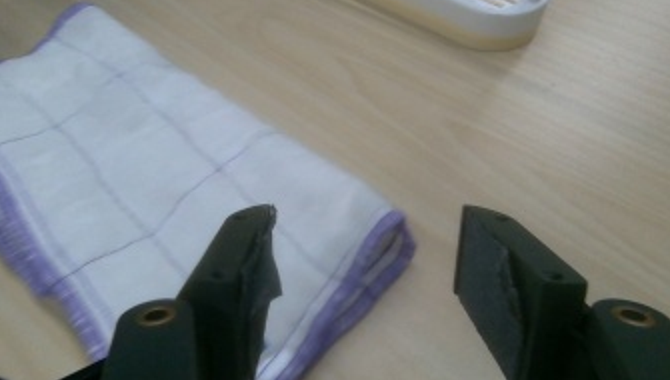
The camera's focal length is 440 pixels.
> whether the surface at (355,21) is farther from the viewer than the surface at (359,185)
Yes
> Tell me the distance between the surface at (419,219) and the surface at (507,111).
That's roughly 9.0 cm.
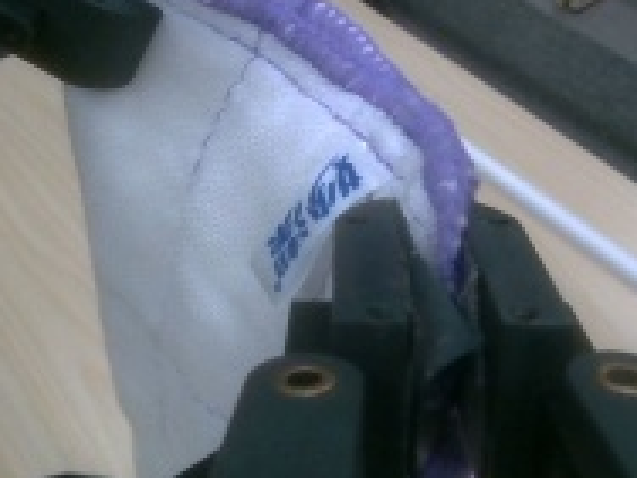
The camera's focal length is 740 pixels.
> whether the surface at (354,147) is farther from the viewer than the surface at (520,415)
Yes
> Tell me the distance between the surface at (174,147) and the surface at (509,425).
That's roughly 8.2 cm.
